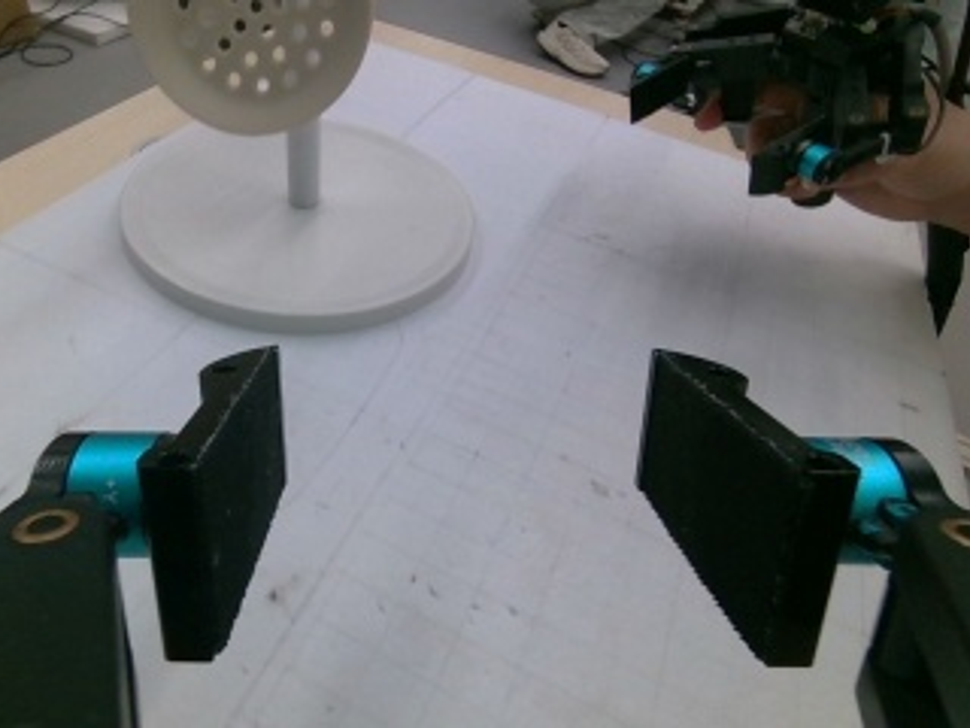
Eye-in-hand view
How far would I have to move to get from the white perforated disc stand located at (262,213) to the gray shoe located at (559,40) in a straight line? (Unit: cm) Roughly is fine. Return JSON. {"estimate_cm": 204}
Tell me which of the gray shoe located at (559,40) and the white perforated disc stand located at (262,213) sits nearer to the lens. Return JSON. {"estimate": "white perforated disc stand"}
